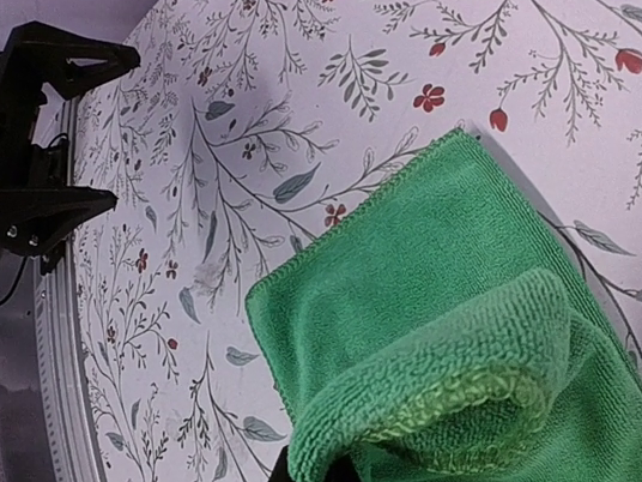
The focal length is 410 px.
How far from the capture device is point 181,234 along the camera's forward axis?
28.7 cm

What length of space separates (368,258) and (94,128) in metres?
0.43

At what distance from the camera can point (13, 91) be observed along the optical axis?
0.18 m

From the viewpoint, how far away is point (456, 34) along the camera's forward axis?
7.63 inches

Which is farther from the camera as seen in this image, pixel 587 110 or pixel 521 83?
pixel 521 83

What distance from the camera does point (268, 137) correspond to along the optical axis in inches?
10.07

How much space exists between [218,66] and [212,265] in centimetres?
16.9

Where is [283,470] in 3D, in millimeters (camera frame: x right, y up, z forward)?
(-8, -48, 76)

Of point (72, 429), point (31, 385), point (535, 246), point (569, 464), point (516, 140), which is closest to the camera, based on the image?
point (569, 464)

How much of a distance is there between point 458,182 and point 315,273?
0.08 metres

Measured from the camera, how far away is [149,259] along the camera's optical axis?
1.002 ft

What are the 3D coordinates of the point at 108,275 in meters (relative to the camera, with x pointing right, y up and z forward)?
(-0.197, -0.031, 0.342)

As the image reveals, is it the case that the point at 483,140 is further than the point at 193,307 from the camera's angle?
No

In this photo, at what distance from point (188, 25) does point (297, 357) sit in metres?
0.35

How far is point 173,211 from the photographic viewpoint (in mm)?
299

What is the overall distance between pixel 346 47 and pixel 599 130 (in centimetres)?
15.6

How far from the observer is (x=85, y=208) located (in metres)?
0.19

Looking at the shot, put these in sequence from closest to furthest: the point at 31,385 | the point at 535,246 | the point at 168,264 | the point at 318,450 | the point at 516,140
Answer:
the point at 318,450 → the point at 535,246 → the point at 516,140 → the point at 168,264 → the point at 31,385

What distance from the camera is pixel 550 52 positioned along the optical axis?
16.3 centimetres

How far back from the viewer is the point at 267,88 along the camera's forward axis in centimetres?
26.8

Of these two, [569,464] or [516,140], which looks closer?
[569,464]

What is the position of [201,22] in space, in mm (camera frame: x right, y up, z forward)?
(-115, 215, 350)
